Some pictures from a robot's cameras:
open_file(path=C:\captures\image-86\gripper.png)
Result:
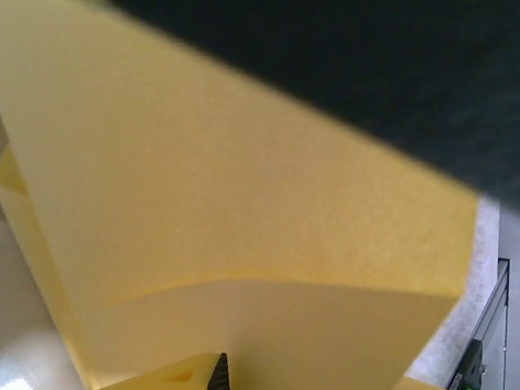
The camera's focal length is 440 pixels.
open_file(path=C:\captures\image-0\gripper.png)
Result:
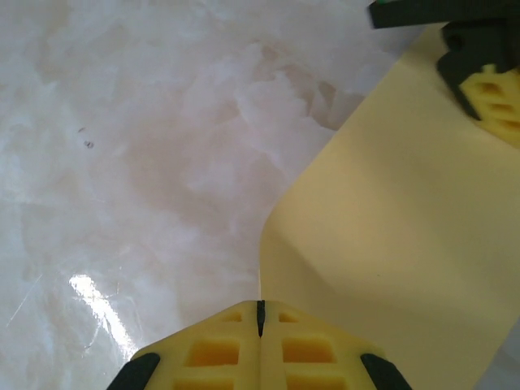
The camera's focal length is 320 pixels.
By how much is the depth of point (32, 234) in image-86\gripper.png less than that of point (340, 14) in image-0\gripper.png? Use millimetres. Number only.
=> 69
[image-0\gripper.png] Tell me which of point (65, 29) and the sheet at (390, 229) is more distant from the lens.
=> point (65, 29)
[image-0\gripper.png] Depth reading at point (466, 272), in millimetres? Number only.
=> 127
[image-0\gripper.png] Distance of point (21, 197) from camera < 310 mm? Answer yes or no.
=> Yes
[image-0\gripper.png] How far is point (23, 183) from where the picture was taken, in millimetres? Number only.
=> 155
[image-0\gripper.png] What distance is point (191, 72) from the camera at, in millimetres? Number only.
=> 166
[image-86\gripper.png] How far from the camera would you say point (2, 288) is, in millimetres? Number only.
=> 97
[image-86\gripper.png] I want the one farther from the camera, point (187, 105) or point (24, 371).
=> point (24, 371)
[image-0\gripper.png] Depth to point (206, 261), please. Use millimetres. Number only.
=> 138
